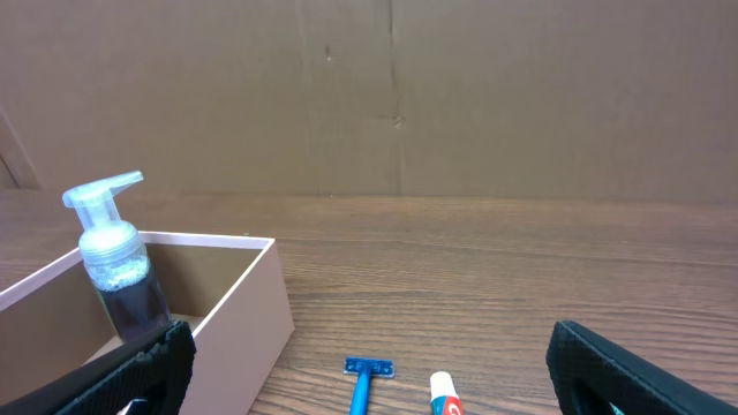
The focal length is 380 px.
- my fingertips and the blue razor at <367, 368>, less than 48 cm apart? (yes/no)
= Yes
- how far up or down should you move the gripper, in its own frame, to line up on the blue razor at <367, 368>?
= 17.8 cm down
